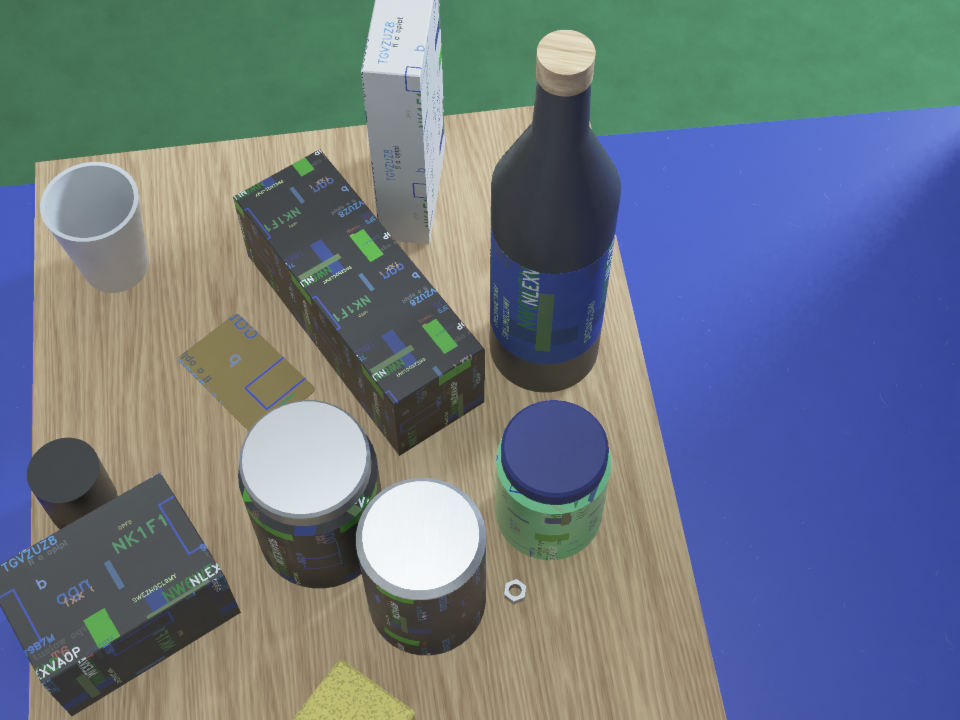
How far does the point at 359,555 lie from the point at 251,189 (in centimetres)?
29.2

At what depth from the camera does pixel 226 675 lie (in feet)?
2.874

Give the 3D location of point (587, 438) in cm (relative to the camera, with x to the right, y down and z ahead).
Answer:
(6.4, 4.7, 84.3)

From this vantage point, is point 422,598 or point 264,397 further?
point 264,397

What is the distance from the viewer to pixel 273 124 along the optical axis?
1.875m

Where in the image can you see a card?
[244, 371]

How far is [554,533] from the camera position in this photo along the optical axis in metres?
0.867

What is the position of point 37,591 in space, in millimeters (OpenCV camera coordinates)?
(-259, 135, 831)

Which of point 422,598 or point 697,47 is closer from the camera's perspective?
point 422,598

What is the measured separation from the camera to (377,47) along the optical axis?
88.1cm

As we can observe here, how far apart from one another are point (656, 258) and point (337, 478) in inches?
12.91

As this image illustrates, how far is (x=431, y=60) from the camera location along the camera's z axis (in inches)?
36.41

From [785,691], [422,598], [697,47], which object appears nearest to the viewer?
[422,598]

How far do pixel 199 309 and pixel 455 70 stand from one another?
995 mm

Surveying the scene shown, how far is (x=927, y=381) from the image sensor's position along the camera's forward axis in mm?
976

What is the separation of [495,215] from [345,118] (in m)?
1.091

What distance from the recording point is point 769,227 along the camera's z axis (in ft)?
3.408

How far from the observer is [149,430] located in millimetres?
958

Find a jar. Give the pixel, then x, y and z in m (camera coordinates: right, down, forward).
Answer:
[551, 479], at (0.042, 0.070, 0.830)
